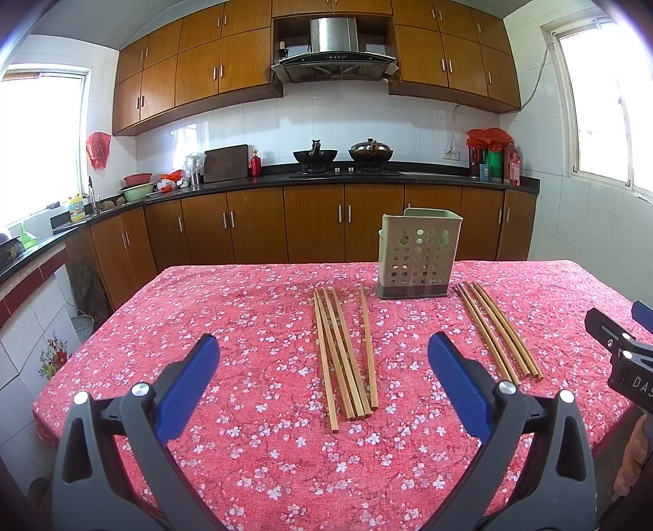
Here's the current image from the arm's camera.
What's the distance to pixel (372, 181) from the camera position?
about 148 cm
I'd like the distance from the camera to pixel (414, 431).
about 19 cm
Compute the depth difference, pixel (320, 75) minus pixel (118, 261).
about 26 cm
Out of pixel (347, 449) and pixel (210, 221), which is closer in?
pixel (347, 449)
Would pixel (178, 164) be more than 92 cm from the camera in this shot? Write 1 for yes and 0 for no.
1
Pixel (320, 75) and pixel (118, 261): distance?
about 204 cm
Estimate, in the real 3D scene, the distance from pixel (372, 181) to pixel (414, 431).
about 147 cm
